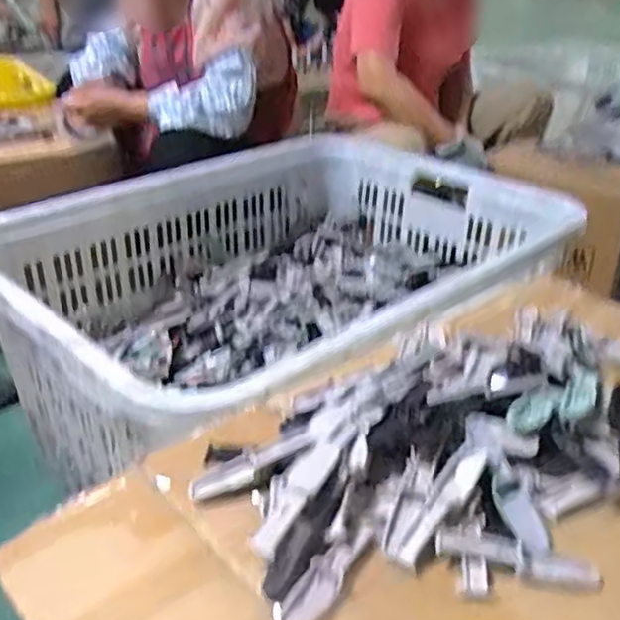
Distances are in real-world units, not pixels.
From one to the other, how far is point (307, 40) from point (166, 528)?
2365 millimetres

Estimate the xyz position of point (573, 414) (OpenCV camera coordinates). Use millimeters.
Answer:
(215, 85, 575)

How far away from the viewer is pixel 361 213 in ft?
4.631

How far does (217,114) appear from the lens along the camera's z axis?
1.366 m

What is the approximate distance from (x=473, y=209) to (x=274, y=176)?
0.378 metres

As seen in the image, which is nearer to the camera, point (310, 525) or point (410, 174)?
point (310, 525)

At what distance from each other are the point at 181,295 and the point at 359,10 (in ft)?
2.798

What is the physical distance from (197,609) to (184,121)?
1.051 m

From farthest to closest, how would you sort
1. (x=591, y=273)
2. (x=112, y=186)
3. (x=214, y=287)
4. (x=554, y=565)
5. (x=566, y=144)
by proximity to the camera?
(x=566, y=144) > (x=591, y=273) > (x=214, y=287) > (x=112, y=186) > (x=554, y=565)

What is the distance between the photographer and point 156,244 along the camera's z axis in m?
1.182

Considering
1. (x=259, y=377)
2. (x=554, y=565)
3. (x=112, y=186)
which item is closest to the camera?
(x=554, y=565)

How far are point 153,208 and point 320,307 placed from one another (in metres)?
0.324

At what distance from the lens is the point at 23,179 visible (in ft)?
4.353

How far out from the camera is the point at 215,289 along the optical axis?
1.227m

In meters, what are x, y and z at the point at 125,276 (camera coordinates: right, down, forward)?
(-0.308, -0.056, 1.151)

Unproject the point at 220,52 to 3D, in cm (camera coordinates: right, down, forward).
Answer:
(-16.9, -48.8, 131.2)

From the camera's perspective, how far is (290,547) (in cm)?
45.0

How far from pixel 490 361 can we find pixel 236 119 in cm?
90.8

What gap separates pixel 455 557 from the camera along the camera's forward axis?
18.18 inches

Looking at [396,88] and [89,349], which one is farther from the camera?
[396,88]

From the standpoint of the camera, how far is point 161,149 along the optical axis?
4.221 feet

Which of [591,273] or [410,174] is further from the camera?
[591,273]

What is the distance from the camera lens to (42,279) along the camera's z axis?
109.6cm
